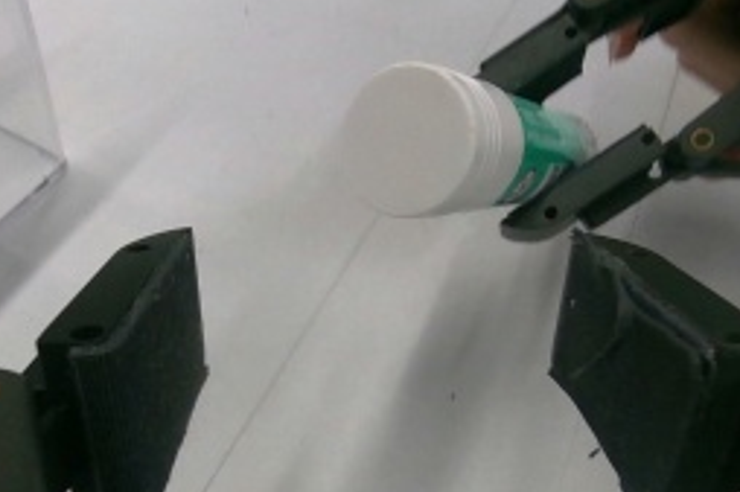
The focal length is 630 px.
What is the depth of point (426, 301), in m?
0.22
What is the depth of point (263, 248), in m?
0.22
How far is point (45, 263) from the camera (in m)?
0.20
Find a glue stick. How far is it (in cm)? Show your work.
Location: (455, 147)
Edges: (467, 77), (467, 208)
Apparent size = 208 − 77 = 131 px
Real size ≈ 2.4 cm
Depth = focal length × real size / apparent size = 630 × 2.4 / 131 = 11.5 cm
